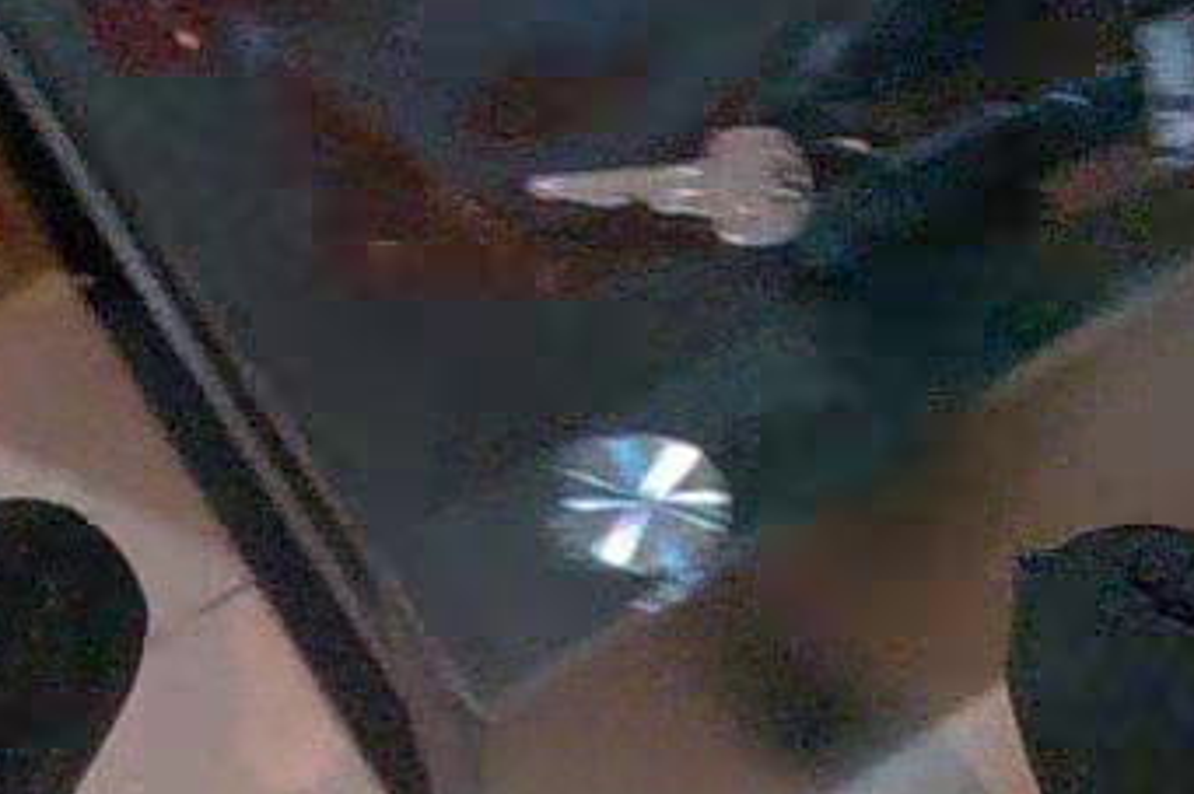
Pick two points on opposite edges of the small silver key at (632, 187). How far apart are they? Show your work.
True size ≈ 6.1 cm
Endpoints: (526, 187), (810, 187)
Size in the image = 810 - 526 = 284 px
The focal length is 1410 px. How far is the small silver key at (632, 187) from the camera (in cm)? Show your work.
Distance = focal length × true size / size in the image = 1410 × 6.1 / 284 = 30.3 cm
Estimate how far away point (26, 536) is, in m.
0.092
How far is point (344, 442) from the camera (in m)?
0.287
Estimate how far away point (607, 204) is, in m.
0.303
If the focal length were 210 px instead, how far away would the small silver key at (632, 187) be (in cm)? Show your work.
Distance = focal length × true size / size in the image = 210 × 6.1 / 284 = 4.5 cm
